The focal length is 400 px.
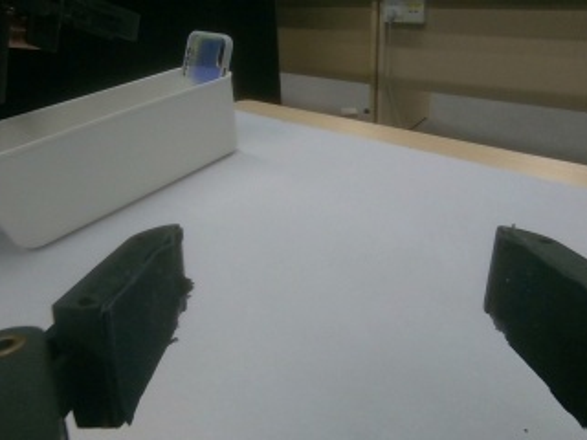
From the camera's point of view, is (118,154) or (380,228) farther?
(118,154)

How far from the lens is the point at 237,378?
0.772ft

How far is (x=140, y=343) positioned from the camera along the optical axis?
2.88 inches

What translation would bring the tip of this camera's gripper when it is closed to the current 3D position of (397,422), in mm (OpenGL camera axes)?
(43, -98, -92)

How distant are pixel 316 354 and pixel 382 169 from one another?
0.25 meters

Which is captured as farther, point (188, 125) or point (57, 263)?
point (188, 125)

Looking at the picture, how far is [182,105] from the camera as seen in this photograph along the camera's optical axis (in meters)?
0.42

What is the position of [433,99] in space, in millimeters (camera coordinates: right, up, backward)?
(868, 743, -2451)

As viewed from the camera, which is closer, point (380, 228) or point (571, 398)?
point (571, 398)

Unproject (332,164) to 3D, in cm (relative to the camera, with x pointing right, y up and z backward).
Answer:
(4.5, 6.3, -45.2)

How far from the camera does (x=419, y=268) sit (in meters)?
0.30

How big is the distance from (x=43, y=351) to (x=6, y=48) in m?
0.39

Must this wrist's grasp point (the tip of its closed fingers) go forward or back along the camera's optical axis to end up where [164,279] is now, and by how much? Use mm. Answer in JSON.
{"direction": "back", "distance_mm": 30}

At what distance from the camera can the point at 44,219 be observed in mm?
352

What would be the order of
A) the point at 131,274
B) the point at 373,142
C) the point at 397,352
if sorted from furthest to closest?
1. the point at 373,142
2. the point at 397,352
3. the point at 131,274

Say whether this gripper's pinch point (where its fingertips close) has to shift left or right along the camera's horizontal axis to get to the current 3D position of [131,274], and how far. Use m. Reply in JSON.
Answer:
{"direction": "left", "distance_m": 0.040}

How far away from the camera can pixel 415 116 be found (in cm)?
227.7

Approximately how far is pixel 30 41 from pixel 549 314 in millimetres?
437

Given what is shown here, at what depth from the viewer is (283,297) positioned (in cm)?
28.7

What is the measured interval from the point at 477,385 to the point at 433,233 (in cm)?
14.1

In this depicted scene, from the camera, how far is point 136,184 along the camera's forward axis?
409 millimetres

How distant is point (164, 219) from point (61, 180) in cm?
9.3

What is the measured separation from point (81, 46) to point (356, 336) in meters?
1.11

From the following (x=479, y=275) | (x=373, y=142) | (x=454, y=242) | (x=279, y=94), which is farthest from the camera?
(x=279, y=94)

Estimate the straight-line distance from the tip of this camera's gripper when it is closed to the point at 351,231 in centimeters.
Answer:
23.6

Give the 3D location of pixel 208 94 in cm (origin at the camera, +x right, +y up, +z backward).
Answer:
(-9.4, 13.8, -43.9)

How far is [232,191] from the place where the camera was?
423 mm
